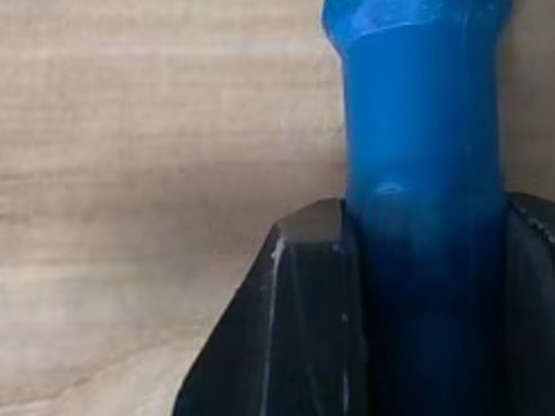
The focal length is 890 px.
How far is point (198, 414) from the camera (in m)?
0.068
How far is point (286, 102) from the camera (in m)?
0.117
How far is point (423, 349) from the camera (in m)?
0.087
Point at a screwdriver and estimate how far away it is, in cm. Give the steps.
Location: (421, 147)
Edges: (347, 169), (499, 169)
Span in pixels = 499 − 347 = 152 px
True span ≈ 1.7 cm
Distance from the camera = focal length × true span ÷ span in pixels = 890 × 1.7 ÷ 152 = 10.0 cm
